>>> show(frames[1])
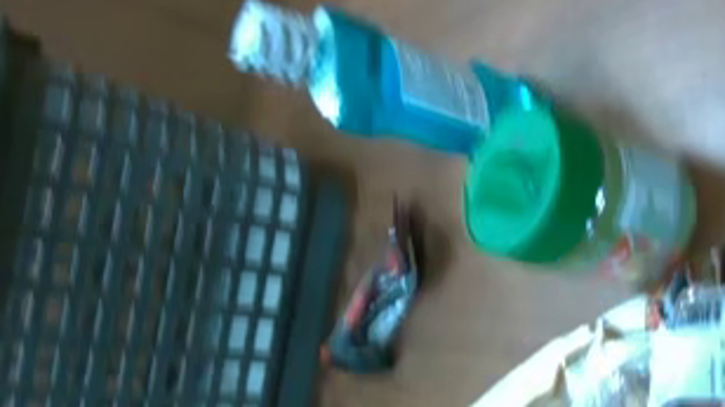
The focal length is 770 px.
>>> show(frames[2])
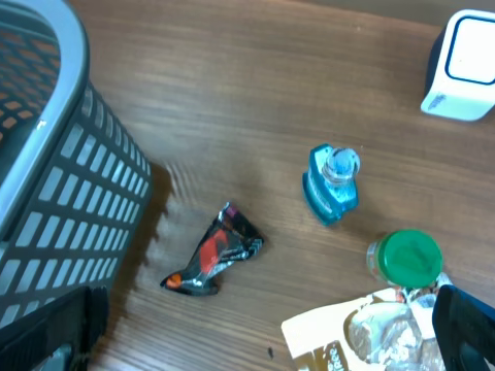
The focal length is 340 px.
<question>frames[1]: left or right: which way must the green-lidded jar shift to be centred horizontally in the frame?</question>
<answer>Left</answer>
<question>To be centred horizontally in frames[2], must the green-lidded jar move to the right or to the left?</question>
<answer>Left</answer>
